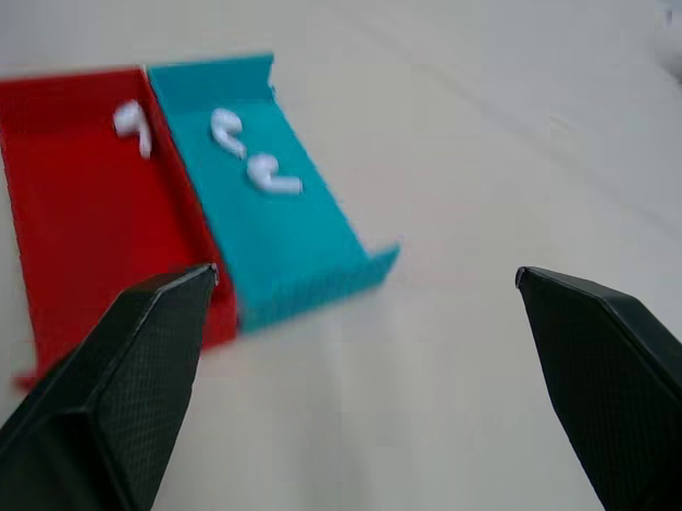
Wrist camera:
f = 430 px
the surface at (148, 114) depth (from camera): 10.2 in
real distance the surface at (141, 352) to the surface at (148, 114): 9.4 in
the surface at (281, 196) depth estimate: 10.1 in
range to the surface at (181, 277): 3.4 in
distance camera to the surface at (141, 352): 2.5 in
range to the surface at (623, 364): 2.6 in
